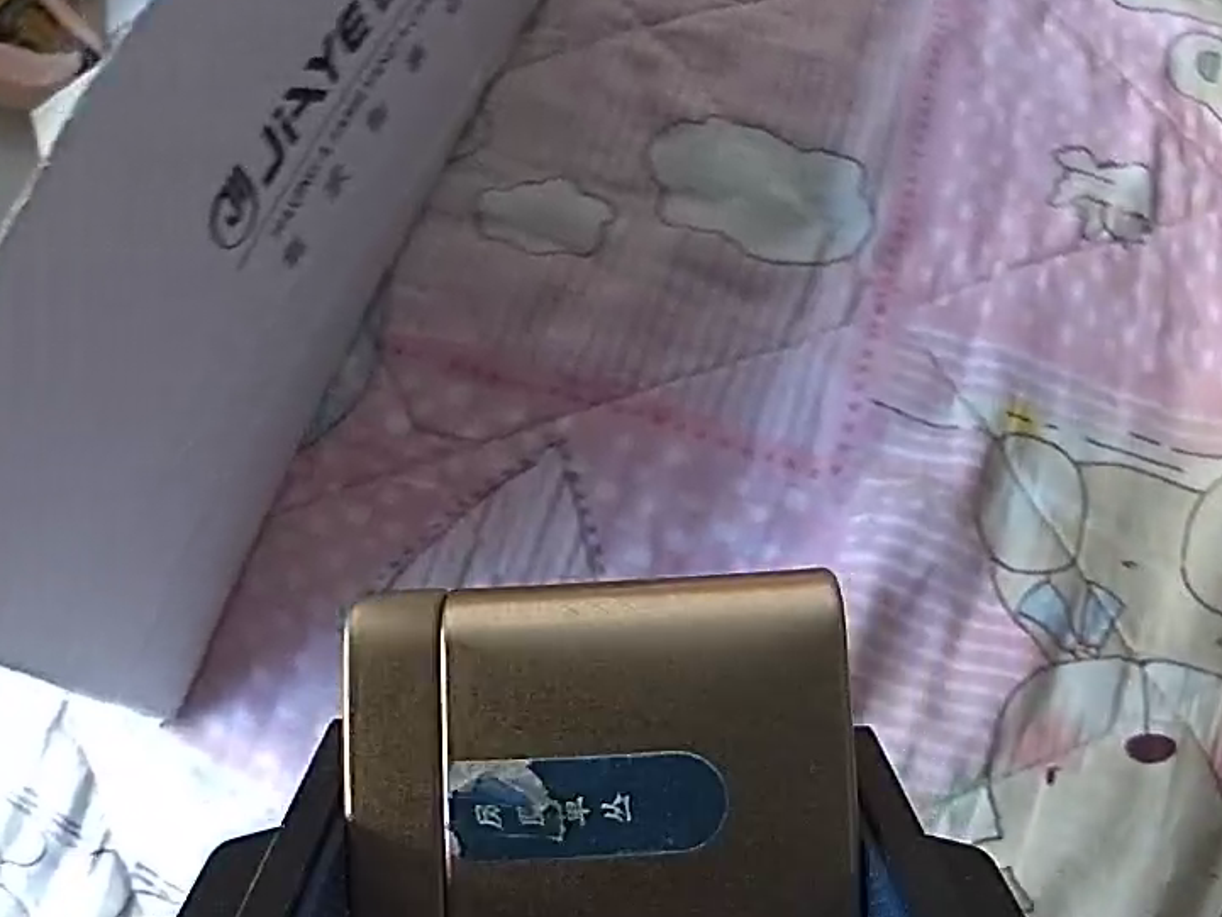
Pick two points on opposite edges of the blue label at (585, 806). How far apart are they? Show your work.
Real size ~ 2.7 cm
Edge pixels: (450, 814), (727, 799)
Size in pixels = sqrt((727 - 450)**2 + (814 - 799)**2) = 277 px
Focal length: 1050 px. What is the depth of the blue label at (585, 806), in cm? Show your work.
Distance = focal length * real size / size in pixels = 1050 * 2.7 / 277 = 10.2 cm
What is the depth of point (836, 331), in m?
0.26
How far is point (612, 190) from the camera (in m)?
0.28
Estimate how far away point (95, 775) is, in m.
0.24
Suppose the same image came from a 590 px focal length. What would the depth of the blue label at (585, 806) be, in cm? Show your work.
Distance = focal length * real size / size in pixels = 590 * 2.7 / 277 = 5.8 cm
